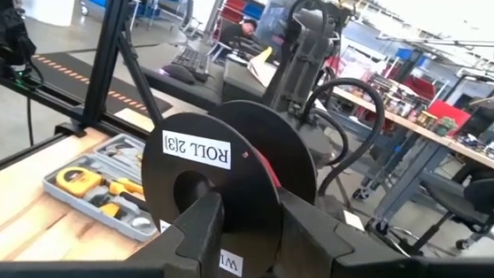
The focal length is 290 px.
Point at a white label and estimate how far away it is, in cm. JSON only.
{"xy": [200, 150], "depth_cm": 9.8}
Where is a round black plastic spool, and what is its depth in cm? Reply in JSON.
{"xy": [179, 177], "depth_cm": 10.9}
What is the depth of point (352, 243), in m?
0.064
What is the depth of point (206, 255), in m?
0.063
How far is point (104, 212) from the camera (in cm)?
44.8
